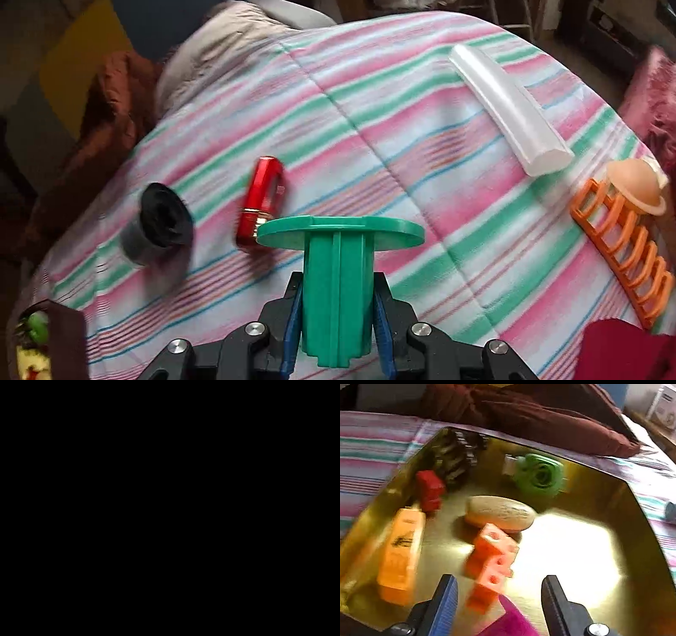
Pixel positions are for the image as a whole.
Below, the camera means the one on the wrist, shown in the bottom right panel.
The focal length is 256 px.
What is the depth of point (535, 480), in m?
0.31
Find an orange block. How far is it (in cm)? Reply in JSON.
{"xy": [402, 551], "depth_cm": 17.2}
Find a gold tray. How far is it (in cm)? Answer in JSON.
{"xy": [649, 538], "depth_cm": 25.1}
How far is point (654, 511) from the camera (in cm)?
41.4
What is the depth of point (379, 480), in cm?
29.1
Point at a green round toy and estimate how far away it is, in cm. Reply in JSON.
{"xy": [540, 472], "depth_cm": 31.2}
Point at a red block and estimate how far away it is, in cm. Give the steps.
Pixel: (429, 488)
Opposite edges: (428, 469), (434, 510)
Apparent size = √((434 - 428)² + (510 - 469)²) = 41 px
Actual size ≈ 4.2 cm
Distance = focal length · actual size / apparent size = 256 · 4.2 / 41 = 26.2 cm
